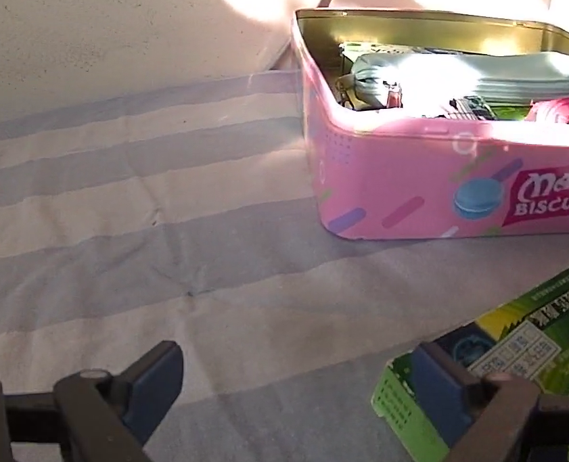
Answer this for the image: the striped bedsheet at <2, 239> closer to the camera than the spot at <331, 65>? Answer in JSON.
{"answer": true}

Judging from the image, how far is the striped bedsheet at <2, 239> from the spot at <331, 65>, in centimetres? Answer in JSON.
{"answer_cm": 36.7}

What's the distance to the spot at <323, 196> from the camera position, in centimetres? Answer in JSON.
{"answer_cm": 27.4}

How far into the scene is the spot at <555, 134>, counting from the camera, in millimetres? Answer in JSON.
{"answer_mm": 233}

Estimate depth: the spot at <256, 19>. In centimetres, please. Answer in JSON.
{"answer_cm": 48.3}

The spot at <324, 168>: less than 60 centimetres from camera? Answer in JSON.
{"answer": true}

